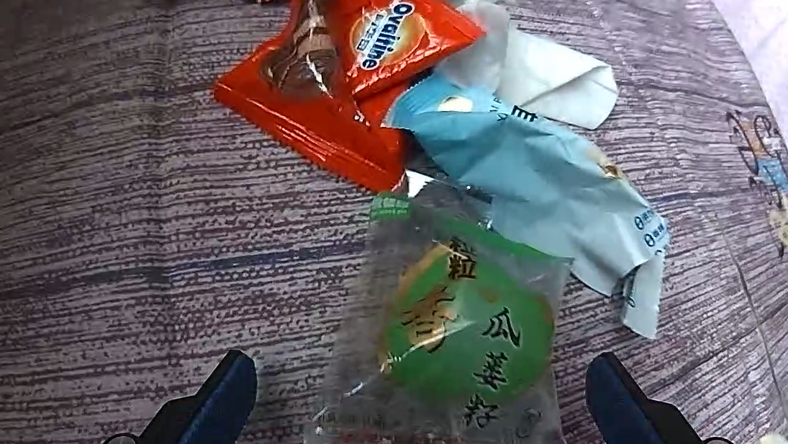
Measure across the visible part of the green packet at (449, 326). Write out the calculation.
Actual size ≈ 6.7 cm
Opposite edges: (340, 328), (555, 326)
Size in pixels = √((555 - 340)² + (328 - 326)²) = 215 px
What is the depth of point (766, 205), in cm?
25.1
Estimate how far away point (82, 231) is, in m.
0.13
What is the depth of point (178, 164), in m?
0.14
